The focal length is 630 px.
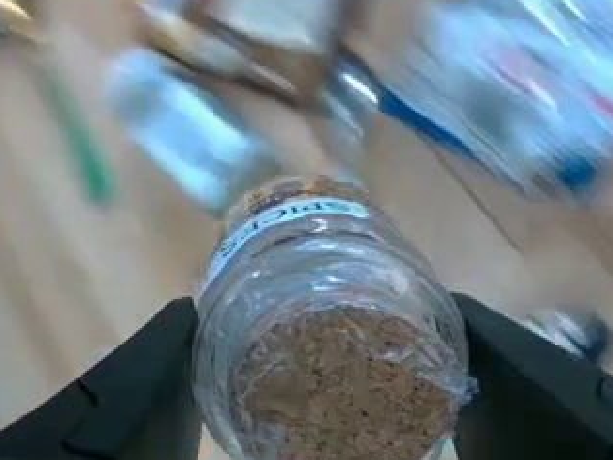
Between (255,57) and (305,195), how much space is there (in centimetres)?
25.8

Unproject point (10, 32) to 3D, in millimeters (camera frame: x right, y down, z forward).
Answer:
(-218, -145, 449)

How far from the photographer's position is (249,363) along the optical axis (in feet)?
0.262

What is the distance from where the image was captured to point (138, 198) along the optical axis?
0.400 meters

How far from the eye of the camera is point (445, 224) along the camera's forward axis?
1.045ft

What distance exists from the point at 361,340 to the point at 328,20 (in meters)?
0.296

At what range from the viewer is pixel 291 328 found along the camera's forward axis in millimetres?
79

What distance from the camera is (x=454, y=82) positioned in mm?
271

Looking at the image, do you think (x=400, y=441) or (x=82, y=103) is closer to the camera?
(x=400, y=441)

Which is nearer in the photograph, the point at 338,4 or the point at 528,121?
the point at 528,121

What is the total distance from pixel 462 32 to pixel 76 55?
27.9 cm

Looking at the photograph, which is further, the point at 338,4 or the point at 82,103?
the point at 82,103

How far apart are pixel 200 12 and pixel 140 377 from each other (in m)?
0.314

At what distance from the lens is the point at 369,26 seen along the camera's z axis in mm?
340

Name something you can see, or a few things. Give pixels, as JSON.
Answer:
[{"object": "small clear spice jar", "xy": [330, 361]}]

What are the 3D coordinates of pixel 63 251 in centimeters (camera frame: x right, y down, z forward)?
(-16.8, 1.5, 42.5)

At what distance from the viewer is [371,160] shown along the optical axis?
0.336 meters

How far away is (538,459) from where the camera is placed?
7.3 cm
